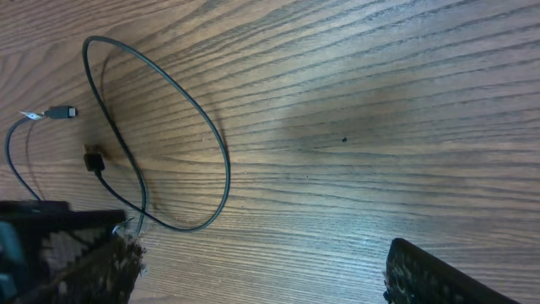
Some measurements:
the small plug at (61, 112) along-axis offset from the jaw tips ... 202 millimeters
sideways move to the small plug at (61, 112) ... 218 millimeters to the left
